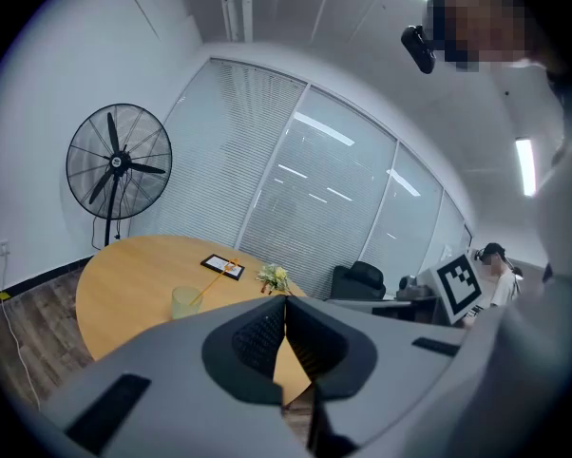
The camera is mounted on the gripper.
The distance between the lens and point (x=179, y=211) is 101.6cm.
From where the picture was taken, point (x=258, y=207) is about 110.4cm away.
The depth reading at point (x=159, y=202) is 97.7cm.
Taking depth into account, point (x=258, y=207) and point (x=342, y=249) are 82.0cm apart.
